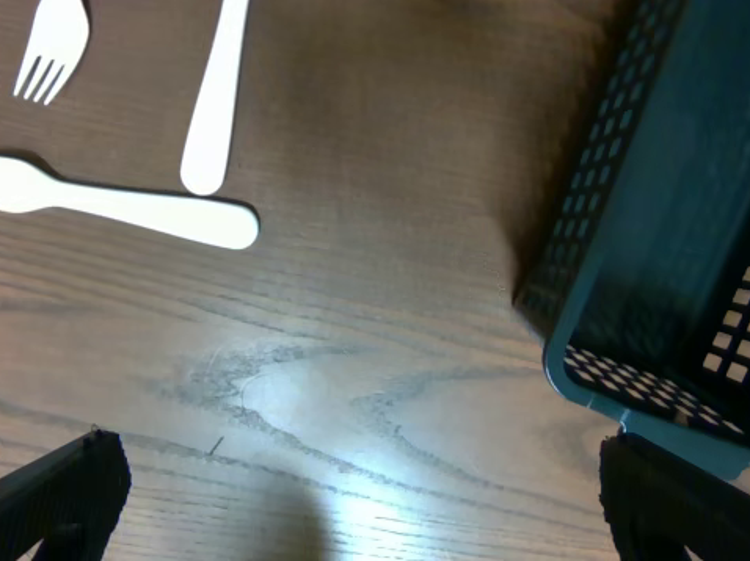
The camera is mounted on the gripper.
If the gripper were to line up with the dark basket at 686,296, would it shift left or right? right
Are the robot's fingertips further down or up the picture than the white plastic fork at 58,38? down
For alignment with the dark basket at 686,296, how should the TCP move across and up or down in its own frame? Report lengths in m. right by 0.184 metres; down by 0.060 metres
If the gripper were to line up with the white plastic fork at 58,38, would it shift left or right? left
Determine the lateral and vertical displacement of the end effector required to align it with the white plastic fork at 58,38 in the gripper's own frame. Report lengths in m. left by 0.147 metres; up by 0.070 metres
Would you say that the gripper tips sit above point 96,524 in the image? yes
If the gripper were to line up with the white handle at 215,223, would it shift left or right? left
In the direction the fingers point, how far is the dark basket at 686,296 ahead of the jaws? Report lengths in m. 0.178 metres
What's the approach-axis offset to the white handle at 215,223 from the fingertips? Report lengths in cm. 18.0 centimetres
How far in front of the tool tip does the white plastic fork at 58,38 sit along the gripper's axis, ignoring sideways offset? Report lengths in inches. 8.1 inches
